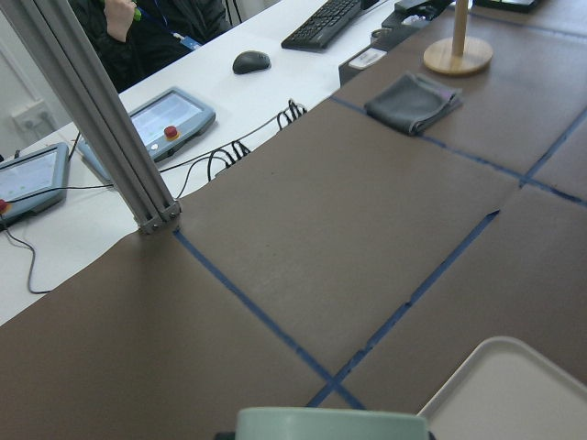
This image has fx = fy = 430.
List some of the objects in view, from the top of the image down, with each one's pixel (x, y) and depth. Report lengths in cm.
1. black keyboard: [318, 30]; 126.4 cm
2. wooden paper towel holder: [460, 54]; 87.6 cm
3. black computer mouse: [252, 60]; 118.8 cm
4. gray cloth: [413, 103]; 81.7 cm
5. teach pendant tablet: [169, 119]; 106.3 cm
6. teach pendant tablet: [31, 183]; 91.7 cm
7. beige plastic tray: [504, 389]; 42.9 cm

